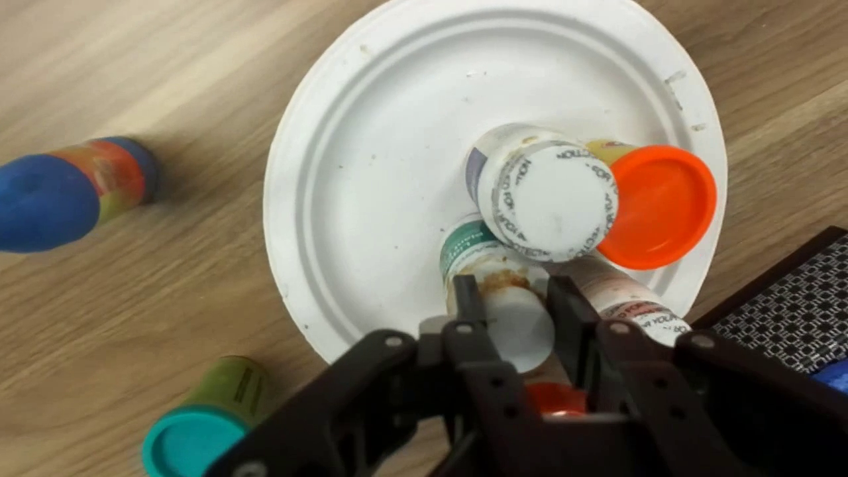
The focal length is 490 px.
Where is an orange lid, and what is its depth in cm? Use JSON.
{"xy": [656, 209], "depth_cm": 19.0}
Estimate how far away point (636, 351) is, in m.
0.12
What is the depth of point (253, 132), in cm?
22.7
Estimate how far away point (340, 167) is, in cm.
23.3
